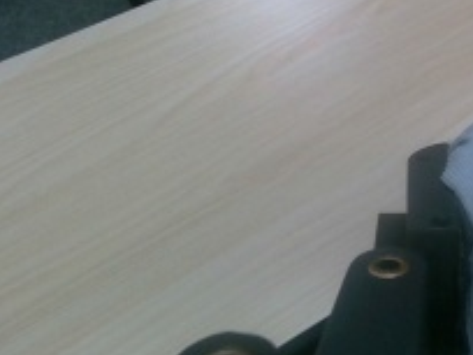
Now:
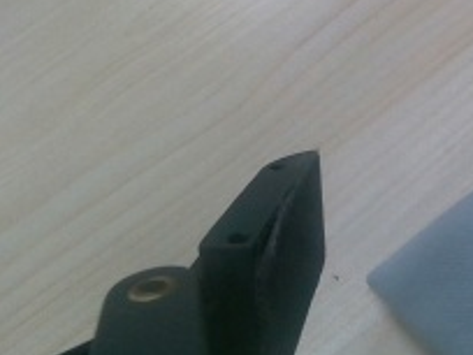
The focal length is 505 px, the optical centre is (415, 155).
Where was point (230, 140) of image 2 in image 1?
[385, 198]
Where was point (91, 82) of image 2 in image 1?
[297, 151]
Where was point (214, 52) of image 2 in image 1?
[373, 141]
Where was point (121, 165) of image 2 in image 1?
[318, 205]
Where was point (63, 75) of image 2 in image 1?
[279, 144]
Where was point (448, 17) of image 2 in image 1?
out of view
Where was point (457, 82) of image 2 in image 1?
out of view
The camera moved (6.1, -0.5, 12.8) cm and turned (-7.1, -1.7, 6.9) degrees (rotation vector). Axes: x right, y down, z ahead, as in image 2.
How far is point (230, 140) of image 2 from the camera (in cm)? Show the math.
In image 1: (385, 198)
Lens distortion: small
Without the rotation = (385, 198) rotated by (7.1, 1.7, -6.9) degrees = (402, 138)
Shift in x = 402 - 230 = 172 px
Pixels from centre = 402 - 415 = -13 px
Depth = (focal length · move right - pixels from centre · move ahead) / shift = (505 · 6.1 - (-13) · 12.8) / 172 = (3080.5 - (-166.4)) / 172 = 3246.9 / 172 = 18.9 cm
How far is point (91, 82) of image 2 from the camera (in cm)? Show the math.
In image 1: (297, 151)
Lens distortion: small
Without the rotation = (297, 151) rotated by (7.1, 1.7, -6.9) degrees = (309, 102)
Shift in x = 309 - 91 = 218 px
Pixels from centre = 309 - 415 = -106 px
Depth = (focal length · move right - pixels from centre · move ahead) / shift = (505 · 6.1 - (-106) · 12.8) / 218 = (3080.5 - (-1356.8)) / 218 = 4437.3 / 218 = 20.4 cm
